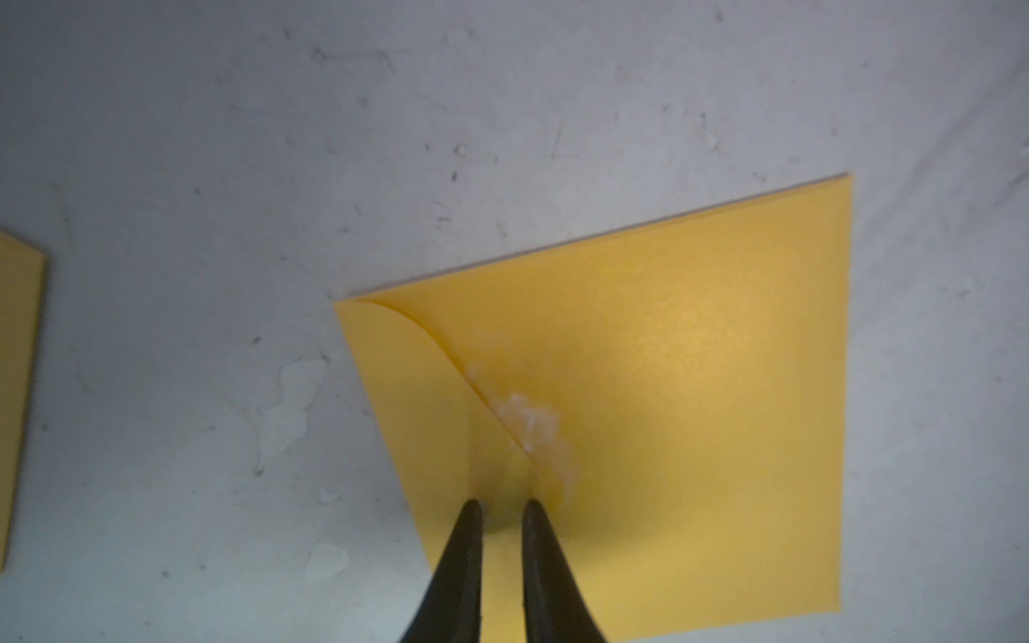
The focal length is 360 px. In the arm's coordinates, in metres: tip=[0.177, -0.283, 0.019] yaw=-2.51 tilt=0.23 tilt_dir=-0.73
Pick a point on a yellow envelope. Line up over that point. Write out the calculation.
Yellow envelope: at (668, 390)
Spot straight below the gripper: (507, 514)
Gap right in the image ≈ 0.038 m
Gap up in the image ≈ 0.035 m
Image right, in the arm's axes = (cos(yaw), sin(yaw)) = (cos(-2.51), sin(-2.51)) = (-0.807, -0.590)
Image up, in the arm's axes = (-sin(yaw), cos(yaw)) = (0.590, -0.807)
Move = gap right × image right + gap up × image up = 0.038 × (-0.807, -0.590) + 0.035 × (0.590, -0.807) = (-0.010, -0.051) m
Target = tip + move = (0.177, -0.283) + (-0.010, -0.051) = (0.167, -0.334) m
Distance to move = √((-0.010)² + (-0.051)²) = 0.052 m
Lined up already (within 0.02 m)? 0.052 ≥ 0.02, so no
